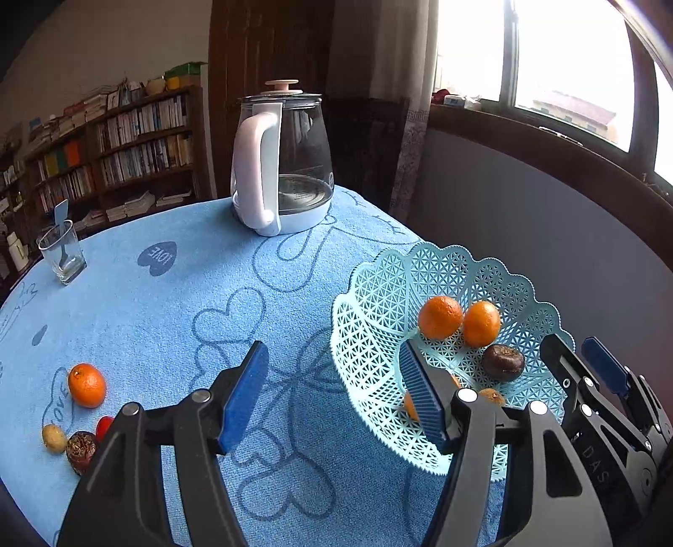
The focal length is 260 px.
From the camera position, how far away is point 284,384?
0.18 meters

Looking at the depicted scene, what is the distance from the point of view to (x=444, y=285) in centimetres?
24.6

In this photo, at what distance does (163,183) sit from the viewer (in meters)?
1.43

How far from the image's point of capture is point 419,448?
12.0 centimetres

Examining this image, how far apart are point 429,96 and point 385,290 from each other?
38.65 inches

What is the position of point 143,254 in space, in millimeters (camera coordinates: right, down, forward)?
(-265, -32, 289)

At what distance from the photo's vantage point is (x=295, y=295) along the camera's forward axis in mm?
252

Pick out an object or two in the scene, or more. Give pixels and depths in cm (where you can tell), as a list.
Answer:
- mandarin [440,317]: 20.4 cm
- terry tablecloth [177,303]: 22.9 cm
- small tan fruit [54,439]
- smoother orange [480,323]: 19.7 cm
- basket [369,295]: 21.7 cm
- glossy cherry tomato [104,425]

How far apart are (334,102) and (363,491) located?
1488 mm

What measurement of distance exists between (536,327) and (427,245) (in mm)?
140

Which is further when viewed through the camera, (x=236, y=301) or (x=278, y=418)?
(x=236, y=301)

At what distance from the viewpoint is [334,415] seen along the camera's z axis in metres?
0.17

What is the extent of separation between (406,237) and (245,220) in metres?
0.22

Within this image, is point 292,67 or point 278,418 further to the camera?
point 292,67

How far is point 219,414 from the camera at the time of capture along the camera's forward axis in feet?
0.22

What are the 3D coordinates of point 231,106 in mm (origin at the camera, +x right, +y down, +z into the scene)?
(-680, -1145, 1355)

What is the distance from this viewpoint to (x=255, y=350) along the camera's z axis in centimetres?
10.5

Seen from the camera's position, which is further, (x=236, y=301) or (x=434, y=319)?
(x=236, y=301)
